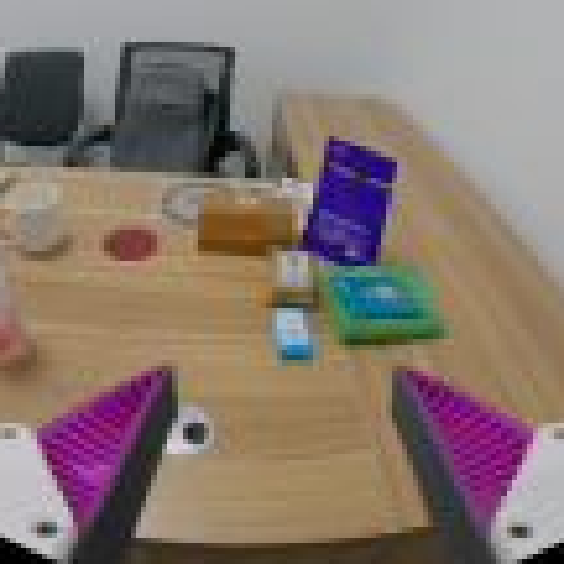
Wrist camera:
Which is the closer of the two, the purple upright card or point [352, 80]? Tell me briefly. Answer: Closer: the purple upright card
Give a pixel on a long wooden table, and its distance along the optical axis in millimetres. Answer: [201, 404], 496 mm
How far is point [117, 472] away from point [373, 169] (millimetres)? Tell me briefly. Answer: About 620 mm.
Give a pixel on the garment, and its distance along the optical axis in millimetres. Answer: This photo doesn't show any garment.
